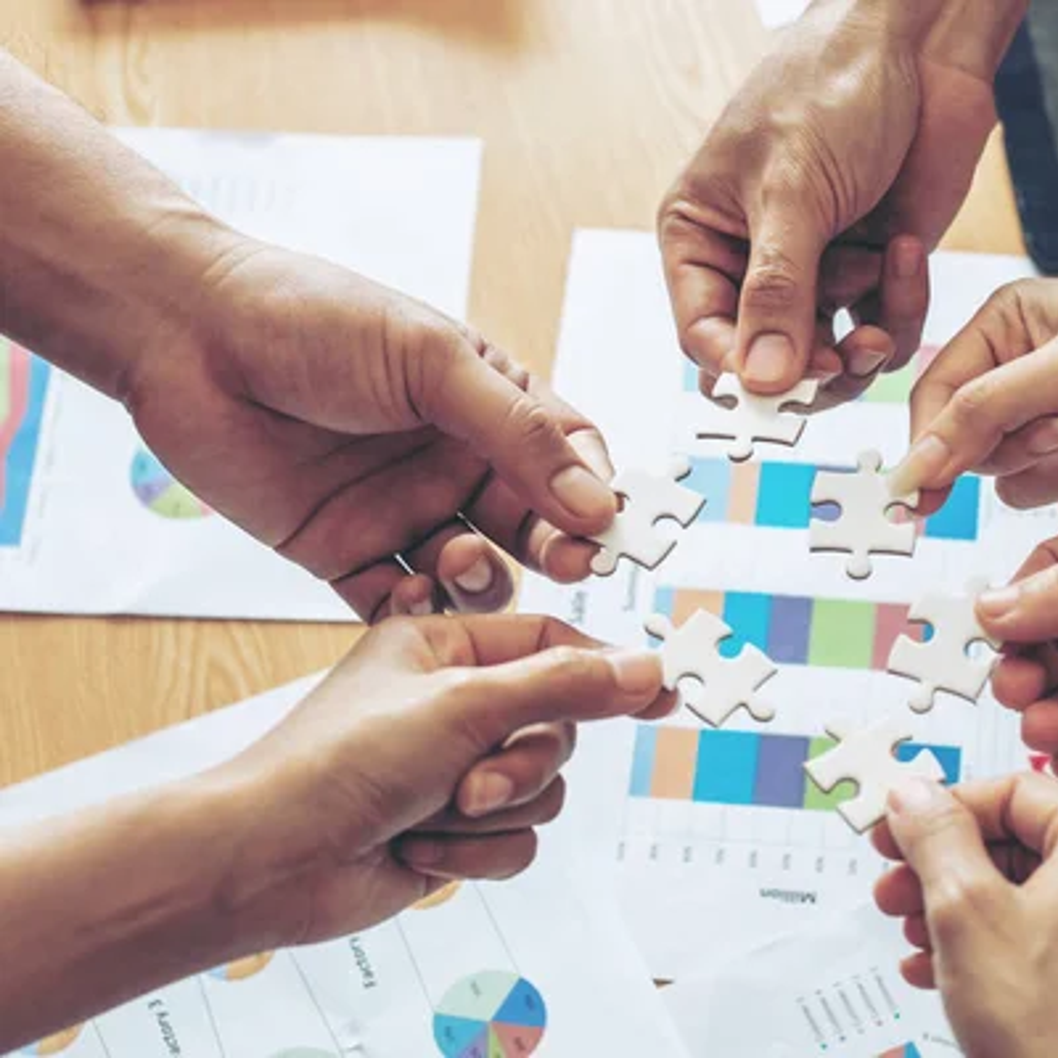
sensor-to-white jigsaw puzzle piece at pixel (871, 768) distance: 70.2 centimetres
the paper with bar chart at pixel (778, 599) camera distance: 82.7 centimetres
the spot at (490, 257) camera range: 87.5 centimetres
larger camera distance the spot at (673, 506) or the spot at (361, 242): the spot at (361, 242)
